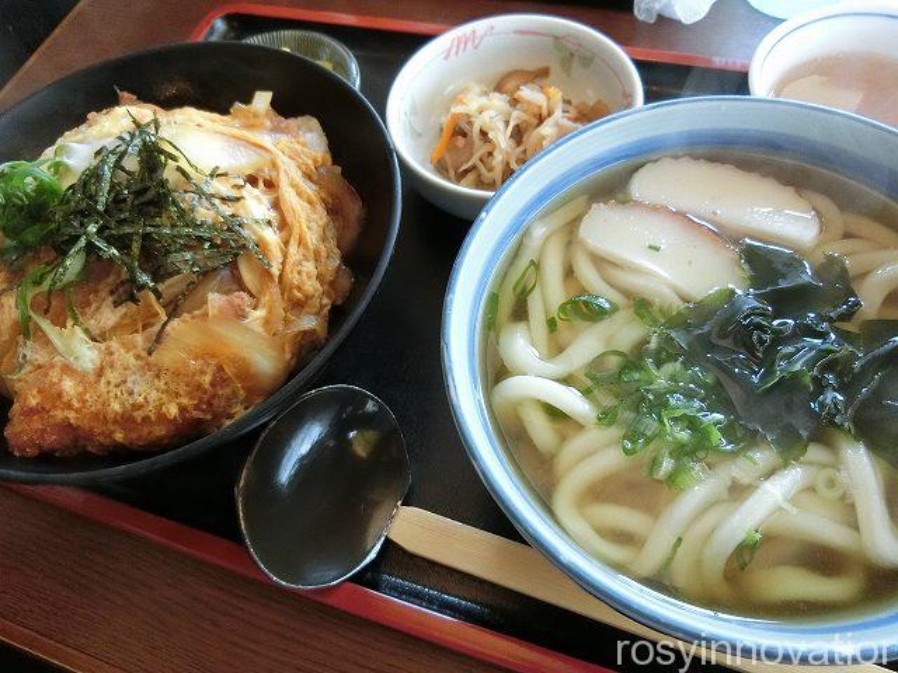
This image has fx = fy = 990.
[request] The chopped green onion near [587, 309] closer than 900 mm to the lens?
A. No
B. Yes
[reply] B. Yes
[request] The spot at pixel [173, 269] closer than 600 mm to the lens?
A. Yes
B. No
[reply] A. Yes
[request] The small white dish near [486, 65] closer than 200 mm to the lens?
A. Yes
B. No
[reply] B. No
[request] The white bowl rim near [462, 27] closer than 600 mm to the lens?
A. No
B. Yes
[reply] B. Yes
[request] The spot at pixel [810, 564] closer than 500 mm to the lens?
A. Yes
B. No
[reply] A. Yes
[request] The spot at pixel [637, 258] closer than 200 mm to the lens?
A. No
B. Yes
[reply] A. No
